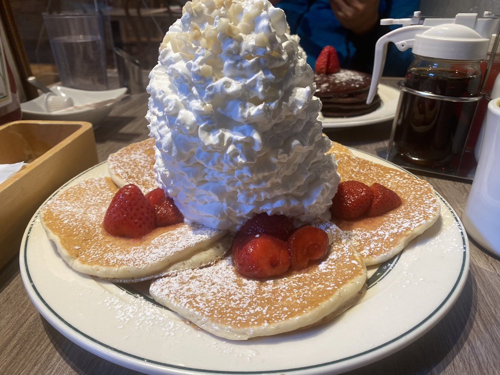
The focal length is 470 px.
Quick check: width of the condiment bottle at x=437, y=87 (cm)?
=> Close to 10 cm.
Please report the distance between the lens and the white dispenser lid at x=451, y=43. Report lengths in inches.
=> The depth is 16 in.
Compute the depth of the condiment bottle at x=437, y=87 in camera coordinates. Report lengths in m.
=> About 0.44 m.
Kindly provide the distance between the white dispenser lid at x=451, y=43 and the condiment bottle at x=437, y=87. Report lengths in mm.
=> approx 46 mm
